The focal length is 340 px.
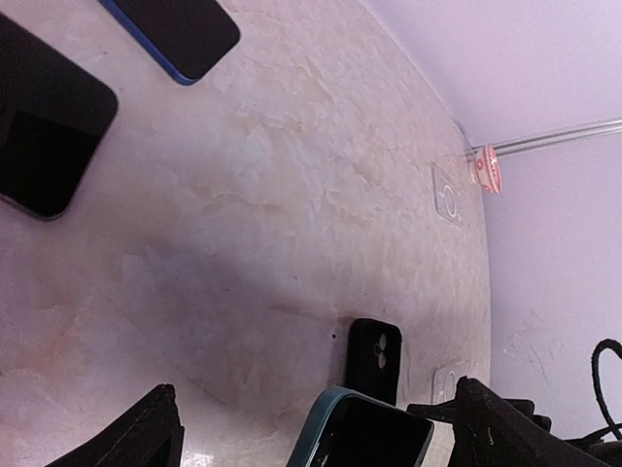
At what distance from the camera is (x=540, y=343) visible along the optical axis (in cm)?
68.1

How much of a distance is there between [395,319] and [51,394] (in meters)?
0.303

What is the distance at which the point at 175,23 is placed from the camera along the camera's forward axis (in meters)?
0.167

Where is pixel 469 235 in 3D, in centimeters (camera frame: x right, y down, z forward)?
(31.1, 0.4, 62.8)

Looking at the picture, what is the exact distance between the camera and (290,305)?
0.223 m

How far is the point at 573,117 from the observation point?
648mm

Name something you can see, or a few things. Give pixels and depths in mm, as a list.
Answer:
- black phone case [374,358]: 291 mm

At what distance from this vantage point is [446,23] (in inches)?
17.92

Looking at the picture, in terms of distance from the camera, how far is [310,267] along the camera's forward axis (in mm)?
244

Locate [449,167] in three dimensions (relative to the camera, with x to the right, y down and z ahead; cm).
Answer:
(24.6, -11.8, 57.5)

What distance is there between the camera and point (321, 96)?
287mm

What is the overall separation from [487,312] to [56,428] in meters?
0.787

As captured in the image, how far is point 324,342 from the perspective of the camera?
0.245 meters

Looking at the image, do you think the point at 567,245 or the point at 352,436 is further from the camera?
the point at 567,245

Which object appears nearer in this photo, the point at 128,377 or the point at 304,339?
the point at 128,377

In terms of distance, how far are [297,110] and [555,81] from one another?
0.628 m

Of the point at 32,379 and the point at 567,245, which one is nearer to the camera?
the point at 32,379

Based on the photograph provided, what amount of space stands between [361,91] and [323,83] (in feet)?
0.232
